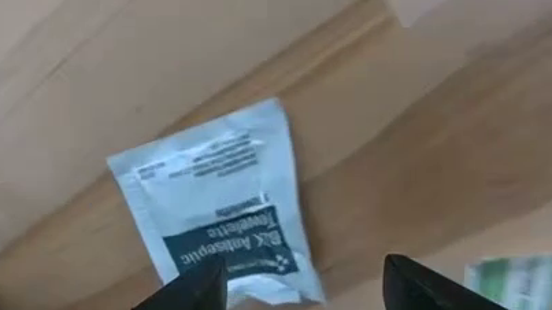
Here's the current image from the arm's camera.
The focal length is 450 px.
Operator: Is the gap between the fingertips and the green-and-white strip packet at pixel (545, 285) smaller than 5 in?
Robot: yes
